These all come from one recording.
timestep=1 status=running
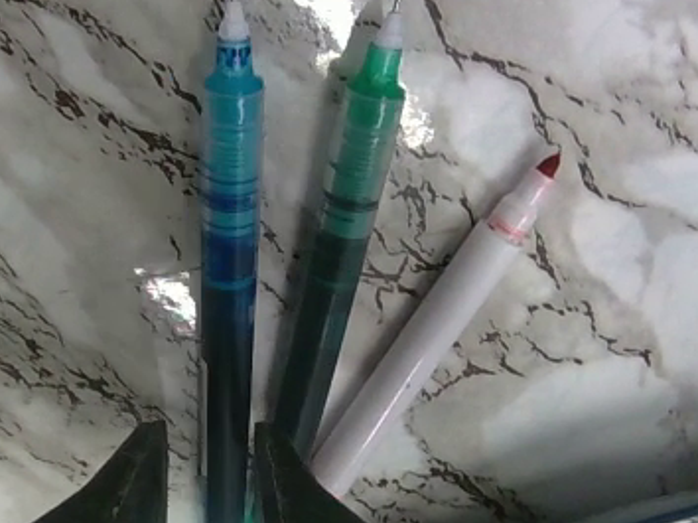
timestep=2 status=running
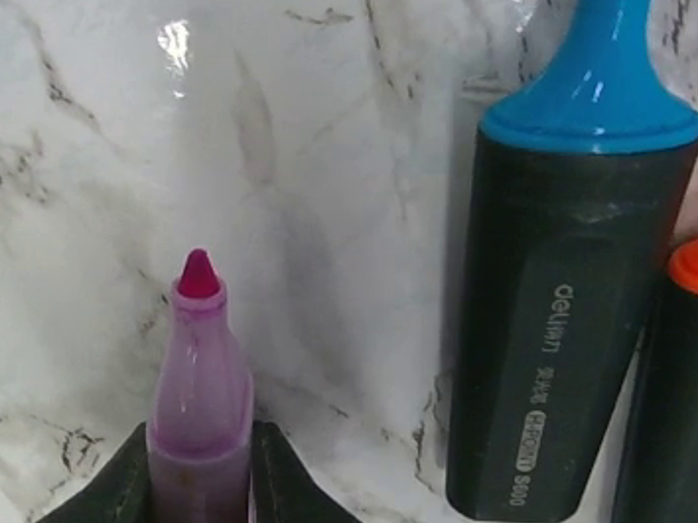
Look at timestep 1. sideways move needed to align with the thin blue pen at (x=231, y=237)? 0.4 centimeters right
